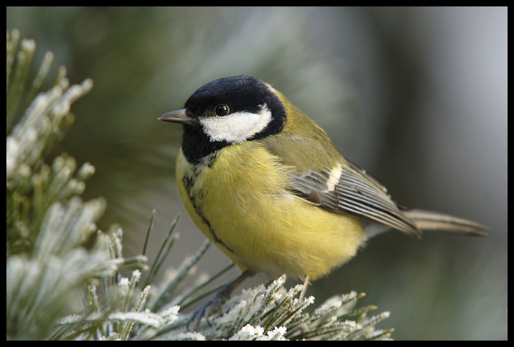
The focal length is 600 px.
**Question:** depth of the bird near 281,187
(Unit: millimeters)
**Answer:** 204 mm.

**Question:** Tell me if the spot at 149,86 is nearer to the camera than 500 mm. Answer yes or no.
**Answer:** Yes

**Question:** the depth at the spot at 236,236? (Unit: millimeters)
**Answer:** The camera is 193 mm from the spot at 236,236.

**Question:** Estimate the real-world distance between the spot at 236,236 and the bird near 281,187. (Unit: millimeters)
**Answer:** Roughly 24 mm in a straight line.

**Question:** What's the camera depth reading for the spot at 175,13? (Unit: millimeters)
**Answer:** The depth is 213 mm.

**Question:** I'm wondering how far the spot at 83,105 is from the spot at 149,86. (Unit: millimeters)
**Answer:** Close to 24 mm.

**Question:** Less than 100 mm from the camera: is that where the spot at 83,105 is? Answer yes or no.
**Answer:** No

